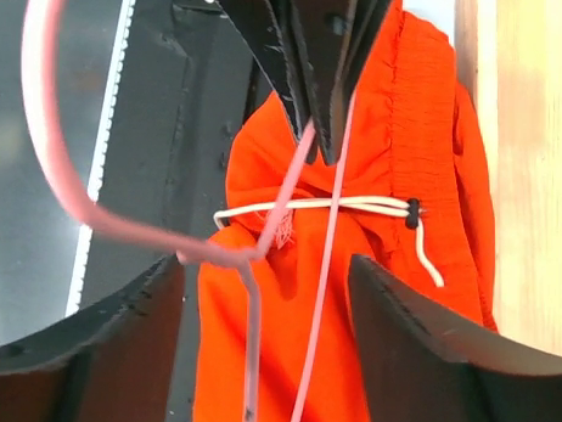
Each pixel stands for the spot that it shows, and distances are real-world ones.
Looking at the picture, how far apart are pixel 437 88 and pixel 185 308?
0.271 metres

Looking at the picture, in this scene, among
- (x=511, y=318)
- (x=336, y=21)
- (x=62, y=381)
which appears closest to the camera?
(x=62, y=381)

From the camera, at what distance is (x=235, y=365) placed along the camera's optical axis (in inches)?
13.60

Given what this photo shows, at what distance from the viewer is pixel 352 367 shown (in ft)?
1.059

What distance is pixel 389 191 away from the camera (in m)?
0.362

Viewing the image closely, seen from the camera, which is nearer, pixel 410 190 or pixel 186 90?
pixel 410 190

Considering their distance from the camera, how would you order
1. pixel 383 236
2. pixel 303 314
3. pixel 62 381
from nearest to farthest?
pixel 62 381 < pixel 303 314 < pixel 383 236

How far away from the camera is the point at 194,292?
1.326ft

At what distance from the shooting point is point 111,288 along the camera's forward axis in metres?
0.404

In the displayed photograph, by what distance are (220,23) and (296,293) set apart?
265mm

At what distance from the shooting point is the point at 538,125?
1.390 ft

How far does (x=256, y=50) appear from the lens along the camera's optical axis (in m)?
0.168

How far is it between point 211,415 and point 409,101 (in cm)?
28.5

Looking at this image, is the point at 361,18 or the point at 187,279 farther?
the point at 187,279

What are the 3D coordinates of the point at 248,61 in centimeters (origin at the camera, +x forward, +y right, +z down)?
(43.2, -3.0, -13.6)

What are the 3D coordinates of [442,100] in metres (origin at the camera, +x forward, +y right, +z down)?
(0.369, 0.124, -0.086)

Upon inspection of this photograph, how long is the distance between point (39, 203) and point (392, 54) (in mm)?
326

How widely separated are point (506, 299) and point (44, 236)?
15.78 inches

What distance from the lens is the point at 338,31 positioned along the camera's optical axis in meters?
0.151

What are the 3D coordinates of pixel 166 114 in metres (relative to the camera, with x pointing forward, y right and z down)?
(0.423, -0.103, -0.086)

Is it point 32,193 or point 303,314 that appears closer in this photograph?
point 303,314

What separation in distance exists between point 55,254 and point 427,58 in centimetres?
34.9

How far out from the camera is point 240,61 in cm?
43.1
